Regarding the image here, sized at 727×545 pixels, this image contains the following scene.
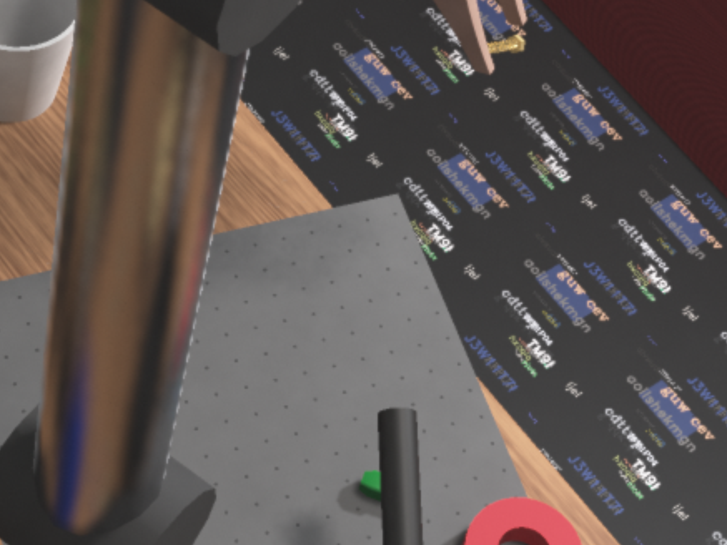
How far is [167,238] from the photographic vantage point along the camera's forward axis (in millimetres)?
894

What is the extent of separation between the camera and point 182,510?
3.652 feet

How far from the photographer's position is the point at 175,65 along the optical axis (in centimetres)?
79.9

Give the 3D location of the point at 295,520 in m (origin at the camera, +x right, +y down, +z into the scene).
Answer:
(-0.040, 0.145, 1.382)

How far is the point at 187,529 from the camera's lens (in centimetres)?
114.8

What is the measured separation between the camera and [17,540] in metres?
1.131

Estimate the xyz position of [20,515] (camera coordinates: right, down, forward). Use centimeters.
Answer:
(-16.2, 11.5, 112.1)

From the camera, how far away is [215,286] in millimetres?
1457

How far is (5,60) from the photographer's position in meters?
1.423

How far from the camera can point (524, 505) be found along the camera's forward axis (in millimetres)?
1389

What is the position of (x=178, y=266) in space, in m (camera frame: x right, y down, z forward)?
(-0.072, -0.002, 0.917)

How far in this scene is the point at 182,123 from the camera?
829 millimetres
